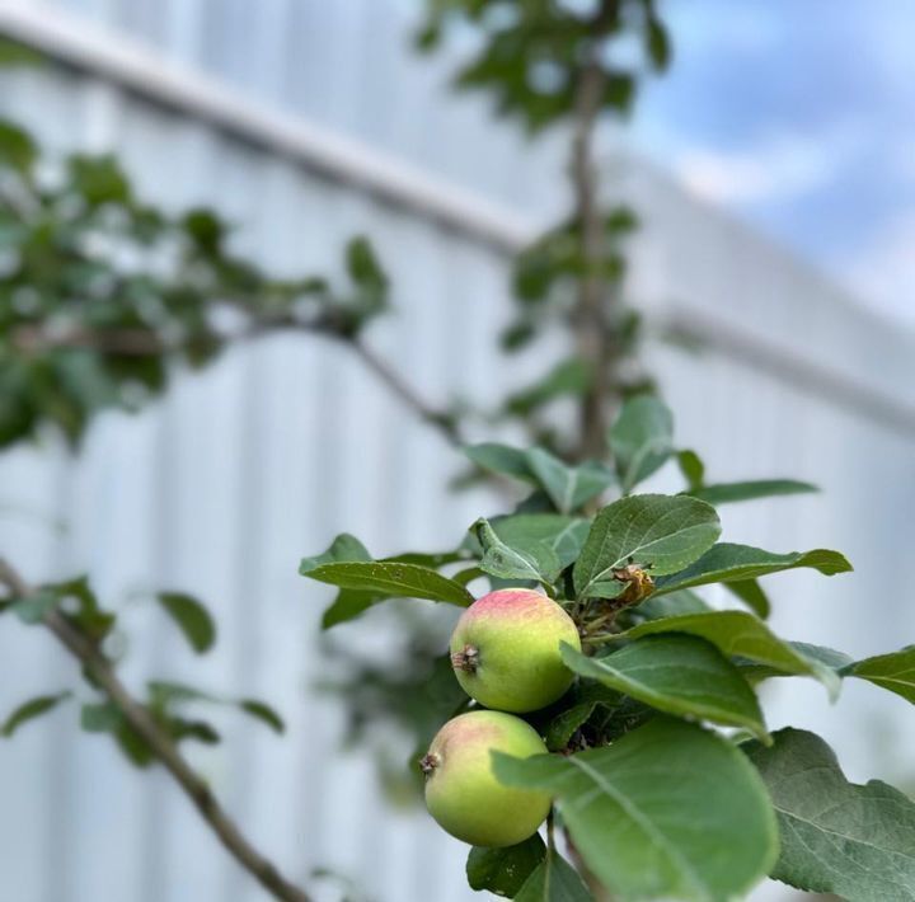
The estimated width of the green apple at 477,780 is 1.5 inches.
The green leaf at 742,642 has a depth from the camera of 20.0 inches.
End to end, the fruit cluster at 502,693 spans about 3.3 inches.
